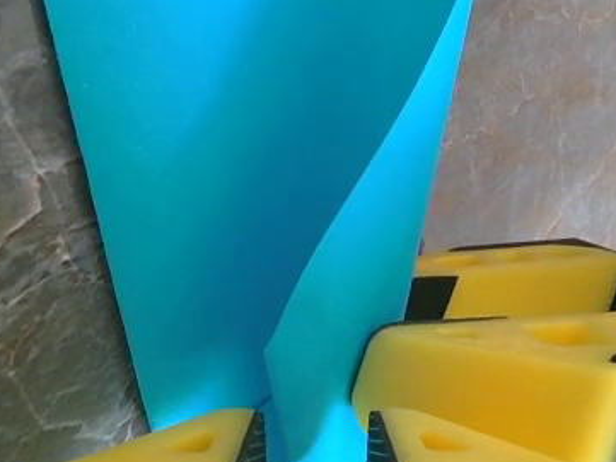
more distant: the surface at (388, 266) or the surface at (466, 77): the surface at (466, 77)
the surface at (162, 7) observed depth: 3.2 in
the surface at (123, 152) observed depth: 3.3 in
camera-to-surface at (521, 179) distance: 8.0 in
